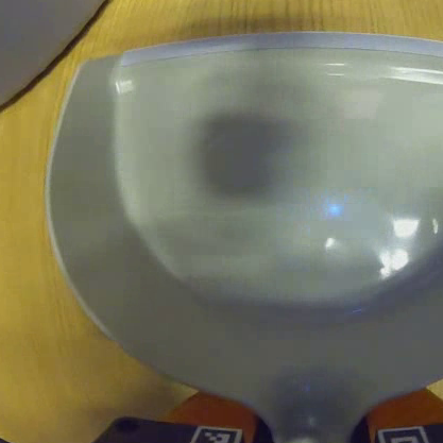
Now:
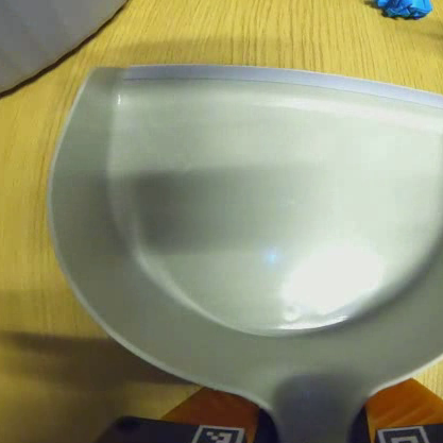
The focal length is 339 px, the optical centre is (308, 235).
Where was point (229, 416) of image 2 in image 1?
on the gripper
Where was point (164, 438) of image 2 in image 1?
on the gripper
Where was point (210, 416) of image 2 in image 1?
on the gripper
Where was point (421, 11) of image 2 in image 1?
out of view
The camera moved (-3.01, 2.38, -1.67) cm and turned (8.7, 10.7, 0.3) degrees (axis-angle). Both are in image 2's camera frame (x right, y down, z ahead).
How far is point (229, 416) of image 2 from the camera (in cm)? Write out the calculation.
In image 1: it moves with the camera, so can't triangulate
Depth by eye ≈ 9.1 cm
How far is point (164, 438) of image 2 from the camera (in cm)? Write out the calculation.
In image 1: it moves with the camera, so can't triangulate
Depth by eye ≈ 6.9 cm
